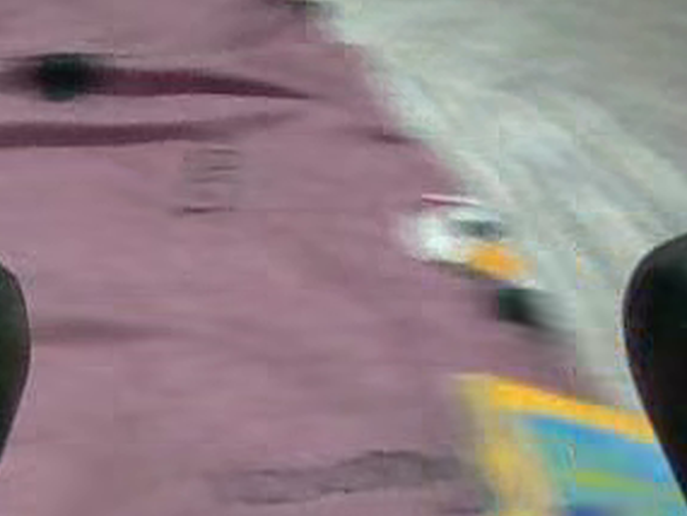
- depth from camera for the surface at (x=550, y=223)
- 25.9 inches.
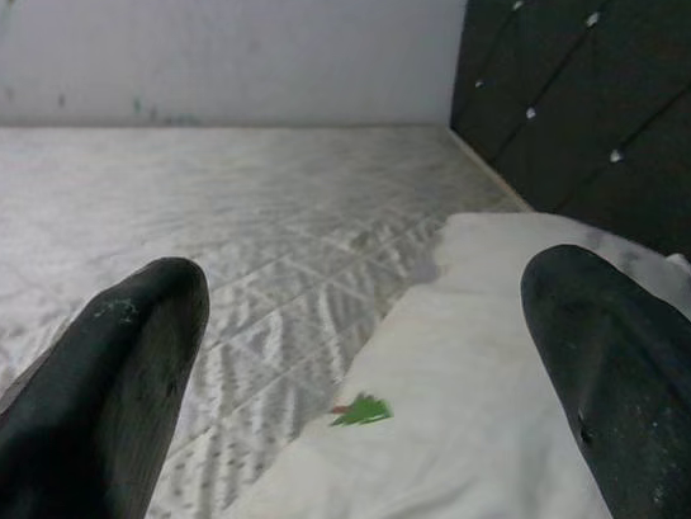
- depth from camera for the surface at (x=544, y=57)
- 37.4 inches.
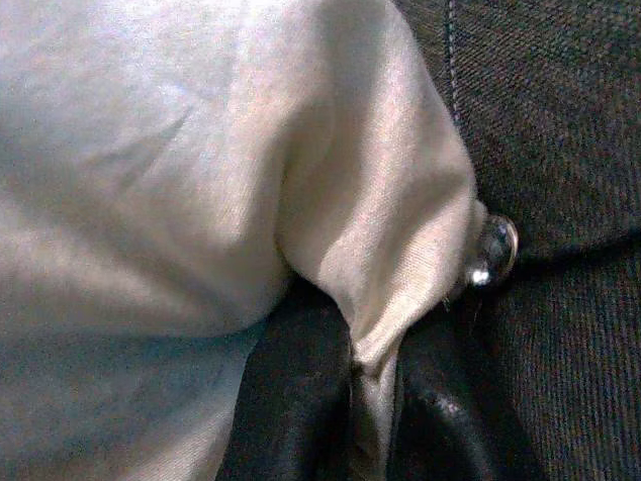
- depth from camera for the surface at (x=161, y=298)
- 2.5 inches.
